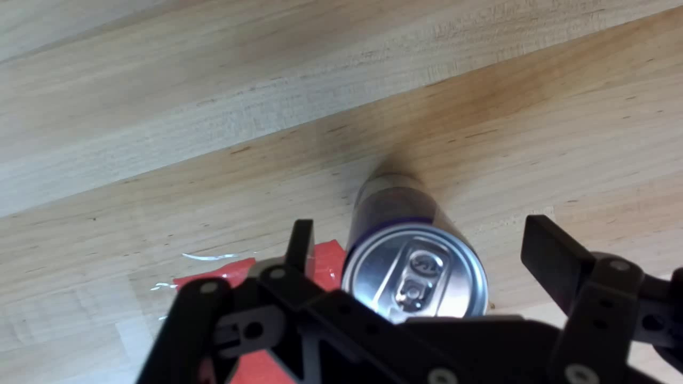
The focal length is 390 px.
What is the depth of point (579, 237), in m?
0.263
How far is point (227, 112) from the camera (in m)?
0.264
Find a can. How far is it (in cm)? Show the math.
Position in the image: (413, 276)
Endpoints: (347, 252), (466, 241)
Size in the image = √((466 − 347)² + (252 − 241)²) = 120 px
Physical size ≈ 4.1 cm
Depth = focal length × physical size / size in the image = 390 × 4.1 / 120 = 13.3 cm
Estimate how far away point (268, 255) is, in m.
0.280
